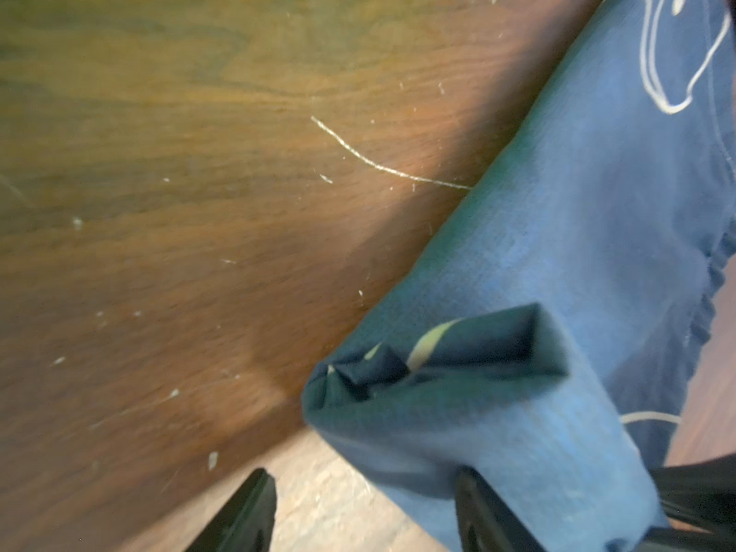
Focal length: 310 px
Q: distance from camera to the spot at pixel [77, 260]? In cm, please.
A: 8.6 cm
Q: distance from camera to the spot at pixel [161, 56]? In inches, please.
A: 3.8 in
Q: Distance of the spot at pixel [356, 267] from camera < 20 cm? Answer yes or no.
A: yes
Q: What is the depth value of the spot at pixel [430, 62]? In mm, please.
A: 143 mm
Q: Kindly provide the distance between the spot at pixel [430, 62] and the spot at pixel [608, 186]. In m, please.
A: 0.121 m
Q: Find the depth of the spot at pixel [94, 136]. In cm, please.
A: 8.8 cm
